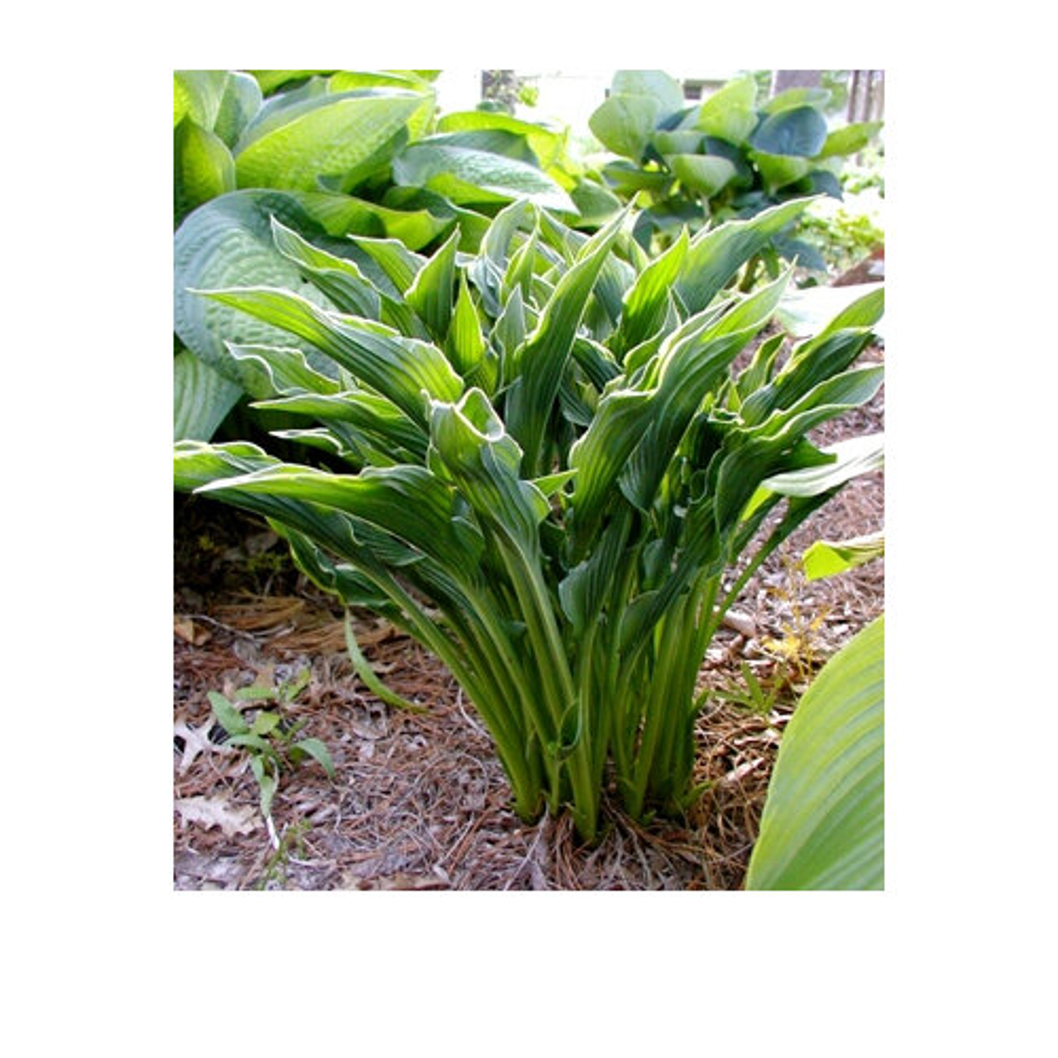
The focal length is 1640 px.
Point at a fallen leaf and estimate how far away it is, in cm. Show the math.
Position in the image: (219, 815)
Endpoints: (174, 805), (259, 824)
Span in pixels = √((259 - 174)² + (824 - 805)²) = 87 px
Actual span ≈ 6.7 cm
Distance from the camera = focal length × actual span / span in pixels = 1640 × 6.7 / 87 = 126.3 cm
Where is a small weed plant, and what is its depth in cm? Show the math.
Position in the image: (269, 735)
Endpoints: (244, 688), (269, 828)
Span in pixels = √((269 - 244)² + (828 - 688)²) = 142 px
Actual span ≈ 11.5 cm
Distance from the camera = focal length × actual span / span in pixels = 1640 × 11.5 / 142 = 132.8 cm
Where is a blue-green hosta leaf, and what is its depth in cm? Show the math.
Position in the image: (830, 781)
Endpoints: (805, 887), (874, 621)
Span in pixels = √((874 - 805)² + (887 - 621)²) = 275 px
Actual span ≈ 17.0 cm
Distance from the camera = focal length × actual span / span in pixels = 1640 × 17.0 / 275 = 101.4 cm
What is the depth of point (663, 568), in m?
1.106
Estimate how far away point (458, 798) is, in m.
1.246
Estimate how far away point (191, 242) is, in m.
1.386
